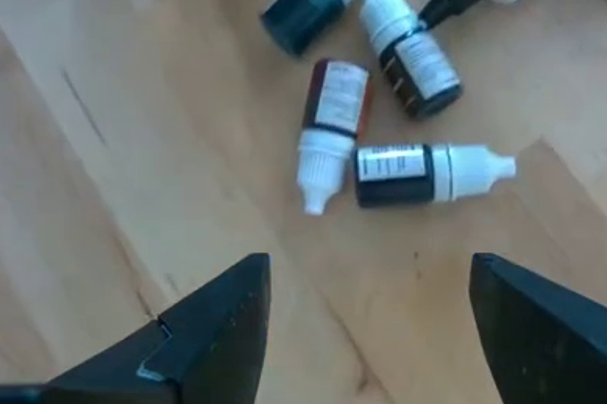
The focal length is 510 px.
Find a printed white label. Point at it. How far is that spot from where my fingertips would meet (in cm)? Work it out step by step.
Where the fingertips would meet: pixel (383, 283), depth ≈ 10.9 cm
Printed white label: pixel (344, 86), depth ≈ 15.5 cm
Forward = object depth - fingertip depth = 15.5 - 10.9 = 4.6 cm
Right of the fingertips ≈ -0.7 cm
Down from the fingertips ≈ -5.2 cm
Straight-line distance = √(forward² + right² + down²) = √(4.6² + (-0.7)² + (-5.2)²) = 7.0 cm
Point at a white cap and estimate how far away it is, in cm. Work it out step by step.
Location: (326, 147)
Edges: (309, 214), (329, 134)
Apparent size = √((329 - 309)² + (214 - 134)²) = 82 px
Physical size ≈ 2.5 cm
Distance = focal length · physical size / apparent size = 510 · 2.5 / 82 = 15.5 cm
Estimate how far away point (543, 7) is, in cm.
16.8
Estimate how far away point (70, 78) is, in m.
0.19
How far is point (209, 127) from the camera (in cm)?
17.8
